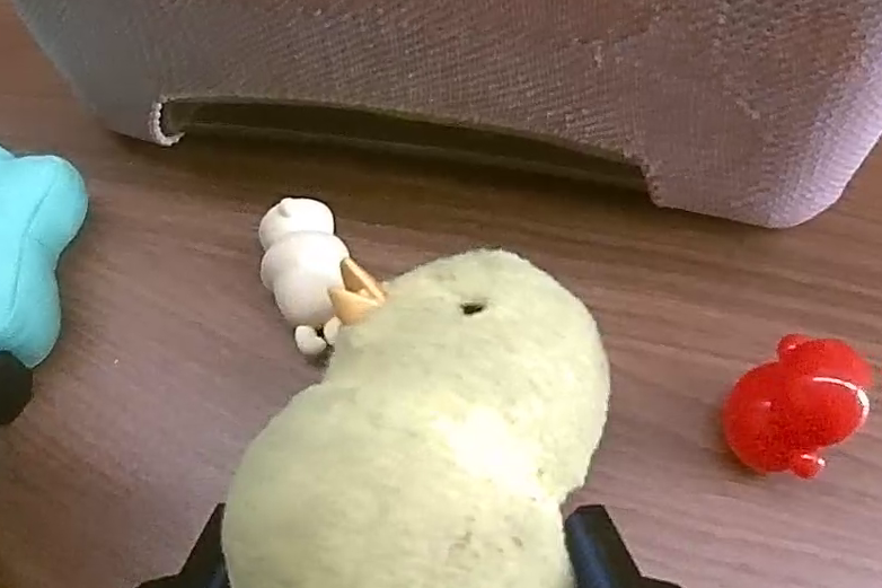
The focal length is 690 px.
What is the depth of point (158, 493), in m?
0.139
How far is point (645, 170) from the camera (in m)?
0.145
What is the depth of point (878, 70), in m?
0.098
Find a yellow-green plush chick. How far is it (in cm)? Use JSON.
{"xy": [395, 553], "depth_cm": 8.2}
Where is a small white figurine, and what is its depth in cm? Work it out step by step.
Pixel: (301, 253)
Edge pixels: (301, 199), (310, 356)
Size in the image = √((310 − 301)² + (356 − 199)²) = 157 px
Real size ≈ 3.4 cm
Depth = focal length × real size / size in the image = 690 × 3.4 / 157 = 14.9 cm
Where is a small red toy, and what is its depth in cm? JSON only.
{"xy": [796, 405], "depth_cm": 10.9}
